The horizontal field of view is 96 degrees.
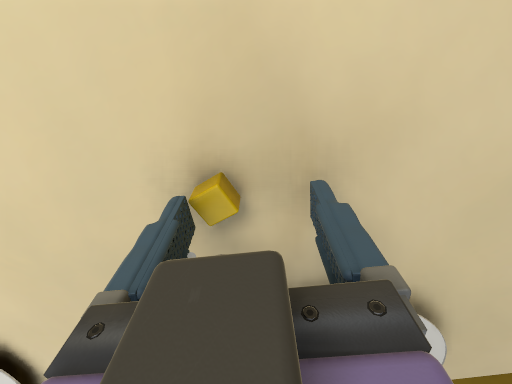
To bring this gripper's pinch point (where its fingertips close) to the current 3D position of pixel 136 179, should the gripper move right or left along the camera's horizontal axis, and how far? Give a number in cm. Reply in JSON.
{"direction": "left", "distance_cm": 8.5}

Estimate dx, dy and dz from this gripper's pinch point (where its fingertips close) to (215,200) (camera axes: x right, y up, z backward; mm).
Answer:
(-23, 4, 3)

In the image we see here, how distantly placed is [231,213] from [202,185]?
0.096 ft

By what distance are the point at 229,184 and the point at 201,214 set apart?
0.095 feet

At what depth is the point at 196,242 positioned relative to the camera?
0.202 metres

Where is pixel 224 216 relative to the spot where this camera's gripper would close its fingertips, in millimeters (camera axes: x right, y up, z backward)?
(-18, -8, -3)

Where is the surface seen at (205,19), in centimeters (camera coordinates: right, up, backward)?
(-2.7, 9.3, -12.5)

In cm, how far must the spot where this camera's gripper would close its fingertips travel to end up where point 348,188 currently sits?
7.8

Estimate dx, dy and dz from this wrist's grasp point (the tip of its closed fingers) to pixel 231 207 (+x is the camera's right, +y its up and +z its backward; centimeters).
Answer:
(-1.2, -0.1, 0.0)

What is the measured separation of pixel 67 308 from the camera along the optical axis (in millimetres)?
248

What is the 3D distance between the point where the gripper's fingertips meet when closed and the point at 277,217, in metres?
0.040

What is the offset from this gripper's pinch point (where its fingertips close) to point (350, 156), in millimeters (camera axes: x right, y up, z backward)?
(71, 34, -5)

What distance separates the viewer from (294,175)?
6.70 inches

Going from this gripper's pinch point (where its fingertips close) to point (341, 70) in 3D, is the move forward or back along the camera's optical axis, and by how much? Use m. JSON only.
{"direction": "back", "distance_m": 0.021}

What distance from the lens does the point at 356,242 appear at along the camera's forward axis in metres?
0.096

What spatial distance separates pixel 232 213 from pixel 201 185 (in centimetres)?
3.1

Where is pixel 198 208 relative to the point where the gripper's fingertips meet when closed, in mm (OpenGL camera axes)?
(-35, -2, 0)

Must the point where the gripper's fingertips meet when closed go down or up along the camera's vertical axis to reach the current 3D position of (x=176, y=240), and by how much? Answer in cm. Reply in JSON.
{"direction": "down", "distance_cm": 1.8}

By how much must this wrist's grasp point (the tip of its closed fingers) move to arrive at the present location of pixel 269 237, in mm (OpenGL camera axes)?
(16, -30, -41)

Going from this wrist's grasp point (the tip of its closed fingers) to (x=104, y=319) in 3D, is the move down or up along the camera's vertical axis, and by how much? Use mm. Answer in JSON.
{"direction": "down", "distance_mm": 29}
